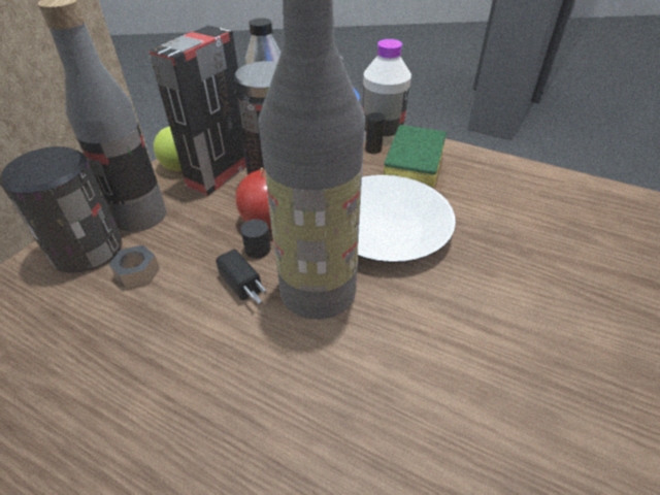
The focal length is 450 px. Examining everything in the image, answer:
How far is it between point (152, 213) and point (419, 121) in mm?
1654

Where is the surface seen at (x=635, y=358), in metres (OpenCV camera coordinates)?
(0.266, 0.096, 0.388)

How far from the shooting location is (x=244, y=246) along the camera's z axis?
47.4 centimetres

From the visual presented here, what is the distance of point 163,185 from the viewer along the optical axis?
0.576 metres

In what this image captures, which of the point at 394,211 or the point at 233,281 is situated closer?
the point at 233,281

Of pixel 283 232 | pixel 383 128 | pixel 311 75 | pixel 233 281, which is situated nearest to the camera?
pixel 311 75

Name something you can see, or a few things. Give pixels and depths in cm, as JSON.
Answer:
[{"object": "plate", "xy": [401, 219], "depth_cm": 51.8}, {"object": "cap", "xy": [256, 238], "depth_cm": 45.9}, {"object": "nut", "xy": [132, 260], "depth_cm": 46.6}, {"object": "box", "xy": [201, 105], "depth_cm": 49.3}]

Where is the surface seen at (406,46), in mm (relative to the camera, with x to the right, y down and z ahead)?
(446, -1164, 2594)

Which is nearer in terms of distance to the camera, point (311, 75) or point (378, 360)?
point (311, 75)

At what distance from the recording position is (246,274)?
1.396ft

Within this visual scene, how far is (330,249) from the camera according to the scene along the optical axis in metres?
0.359

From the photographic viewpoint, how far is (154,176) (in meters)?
0.497

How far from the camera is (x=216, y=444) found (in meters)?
0.337

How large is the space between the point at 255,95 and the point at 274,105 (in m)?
0.183

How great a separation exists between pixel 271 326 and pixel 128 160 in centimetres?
22.4

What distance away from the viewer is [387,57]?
1.873 ft

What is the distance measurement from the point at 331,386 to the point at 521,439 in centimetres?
15.0

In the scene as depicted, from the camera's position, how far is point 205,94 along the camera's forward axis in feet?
1.613
